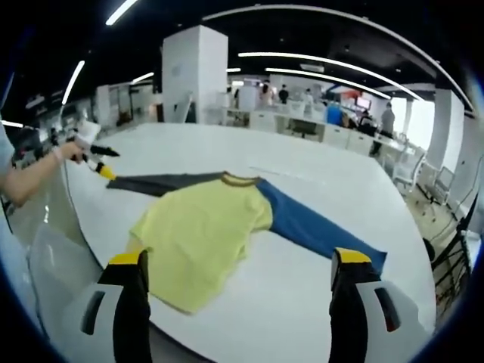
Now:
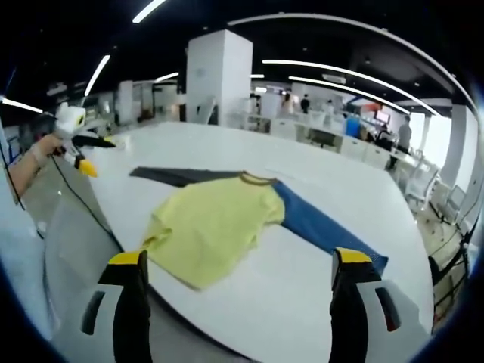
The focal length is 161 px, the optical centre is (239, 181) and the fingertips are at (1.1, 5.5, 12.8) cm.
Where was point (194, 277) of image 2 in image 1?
[184, 301]
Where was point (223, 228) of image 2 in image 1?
[208, 240]
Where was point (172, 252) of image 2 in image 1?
[156, 274]
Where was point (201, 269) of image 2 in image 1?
[190, 290]
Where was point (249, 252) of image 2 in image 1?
[239, 265]
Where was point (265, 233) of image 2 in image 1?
[254, 241]
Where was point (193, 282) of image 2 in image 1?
[183, 306]
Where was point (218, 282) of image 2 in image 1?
[209, 303]
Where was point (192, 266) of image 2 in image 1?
[180, 288]
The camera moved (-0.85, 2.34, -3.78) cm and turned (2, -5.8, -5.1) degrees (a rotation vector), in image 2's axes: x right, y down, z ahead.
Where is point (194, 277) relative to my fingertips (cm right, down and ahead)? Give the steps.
Same point in image 1: (184, 301)
Lens distortion: too large to triangulate
Depth ≈ 23.8 cm
Right of the camera ≈ -7.8 cm
Down from the camera ≈ 16.9 cm
Offset = (right, down, depth) − fingertips = (-7.8, 16.9, 23.8) − (1.1, 5.5, 12.8) = (-8.9, 11.4, 11.0) cm
Would the fingertips close on that exact spot? no
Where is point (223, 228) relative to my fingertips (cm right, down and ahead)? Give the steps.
Same point in image 1: (208, 240)
Lens distortion: too large to triangulate
Depth ≈ 35.5 cm
Right of the camera ≈ -3.6 cm
Down from the camera ≈ 10.5 cm
Offset = (right, down, depth) − fingertips = (-3.6, 10.5, 35.5) − (1.1, 5.5, 12.8) = (-4.7, 5.0, 22.7) cm
Would the fingertips close on that exact spot? no
